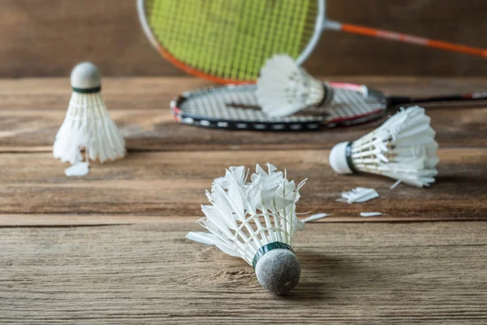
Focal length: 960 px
In terms of depth, which comes first from the camera: the racket head at (253, 119) or the grey cork tip at (278, 270)?
The grey cork tip.
Along its longest axis, how long is the racket head at (253, 119)? Answer in meters.
About 0.21 m.
how long is the racket frame at (271, 125) actually, not in the image
Answer in meters.
About 0.20 m.
If you measured straight from the white feather on wood at (358, 195) to the grey cork tip at (278, 270) with a ruler, what would you get? Answer in meters.
About 0.16 m.
What's the actual width across the grey cork tip at (278, 270)? Answer in meters.
About 0.03 m.
What is the real-world size of the white feather on wood at (358, 195) at its longest? Answer in meters.
About 0.03 m.
How far are the racket head at (253, 119) and the racket frame at (271, 125) from each other? Answer in meters.
About 0.04 m.
